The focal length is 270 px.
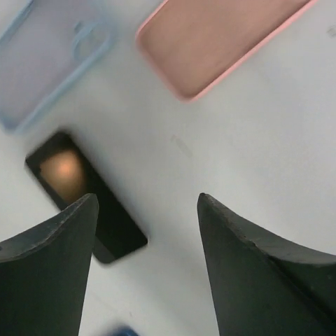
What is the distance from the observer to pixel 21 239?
0.084 metres

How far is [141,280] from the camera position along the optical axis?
305 millimetres

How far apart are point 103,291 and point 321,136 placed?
0.911 ft

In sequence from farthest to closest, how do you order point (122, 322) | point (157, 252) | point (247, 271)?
point (122, 322) > point (157, 252) > point (247, 271)

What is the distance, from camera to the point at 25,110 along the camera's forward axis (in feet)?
0.932

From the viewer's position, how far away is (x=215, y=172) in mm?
262

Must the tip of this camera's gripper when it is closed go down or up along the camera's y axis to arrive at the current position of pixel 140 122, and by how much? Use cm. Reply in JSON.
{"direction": "up", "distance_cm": 6.0}

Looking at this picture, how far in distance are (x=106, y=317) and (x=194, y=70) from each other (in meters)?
0.294

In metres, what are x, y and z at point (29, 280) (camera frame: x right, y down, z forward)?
(-0.033, 0.027, 0.064)

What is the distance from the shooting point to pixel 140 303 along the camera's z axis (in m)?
0.312

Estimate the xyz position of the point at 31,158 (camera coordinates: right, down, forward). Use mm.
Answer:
(-149, -10, 291)

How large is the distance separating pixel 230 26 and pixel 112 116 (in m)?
0.129

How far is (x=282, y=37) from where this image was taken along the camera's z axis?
0.221 metres

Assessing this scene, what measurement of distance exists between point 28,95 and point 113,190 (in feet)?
0.440

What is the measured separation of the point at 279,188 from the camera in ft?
0.835

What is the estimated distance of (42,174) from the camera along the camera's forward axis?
0.955 ft

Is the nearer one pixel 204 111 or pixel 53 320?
pixel 53 320

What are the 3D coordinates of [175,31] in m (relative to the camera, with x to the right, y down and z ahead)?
(0.006, -0.113, 0.229)

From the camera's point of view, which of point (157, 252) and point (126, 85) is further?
point (157, 252)

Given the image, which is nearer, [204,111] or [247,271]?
[247,271]

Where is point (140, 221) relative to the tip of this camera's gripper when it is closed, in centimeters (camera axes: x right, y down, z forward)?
(-1.6, 3.9, 13.5)

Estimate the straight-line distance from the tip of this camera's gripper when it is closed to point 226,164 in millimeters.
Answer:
129

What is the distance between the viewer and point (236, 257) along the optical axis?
8.7 cm

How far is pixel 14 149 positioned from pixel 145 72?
17.2 centimetres

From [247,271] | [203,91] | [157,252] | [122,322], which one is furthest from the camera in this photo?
[122,322]

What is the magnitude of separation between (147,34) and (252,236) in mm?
208

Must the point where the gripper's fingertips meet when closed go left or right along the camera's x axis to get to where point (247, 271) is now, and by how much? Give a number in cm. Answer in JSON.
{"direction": "right", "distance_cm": 3.4}
